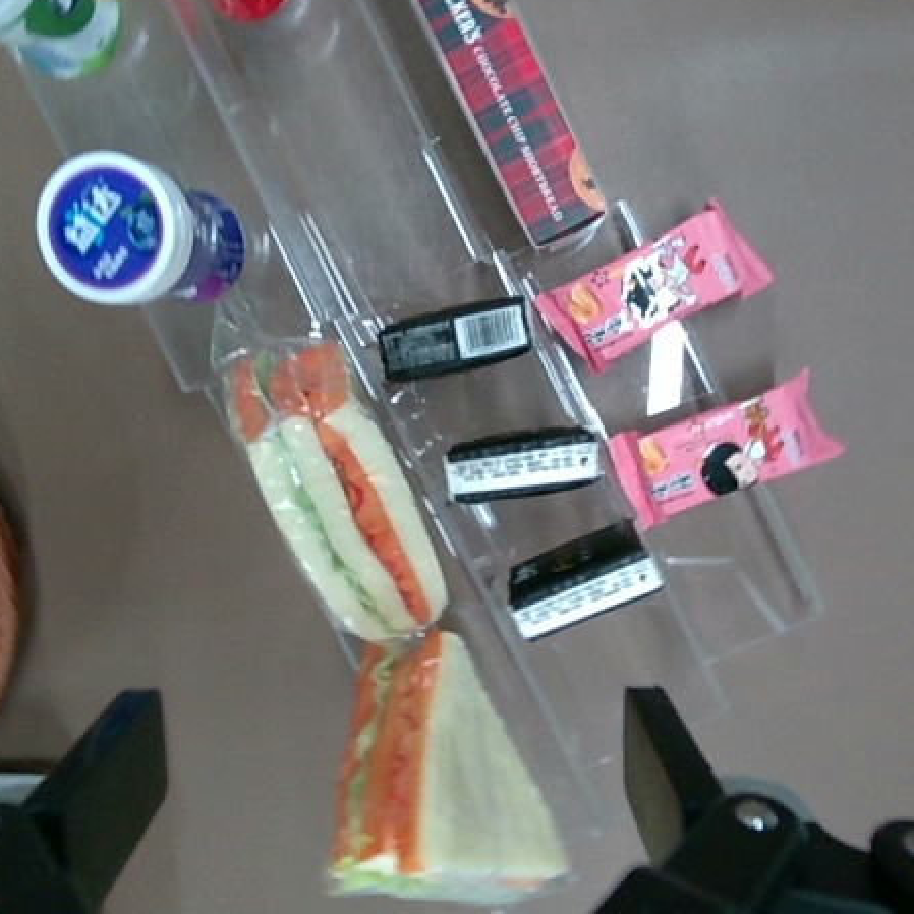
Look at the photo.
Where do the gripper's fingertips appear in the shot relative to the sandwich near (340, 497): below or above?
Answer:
Below
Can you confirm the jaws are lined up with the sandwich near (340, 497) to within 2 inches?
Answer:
Yes
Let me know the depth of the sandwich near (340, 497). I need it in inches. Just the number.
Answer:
11.7
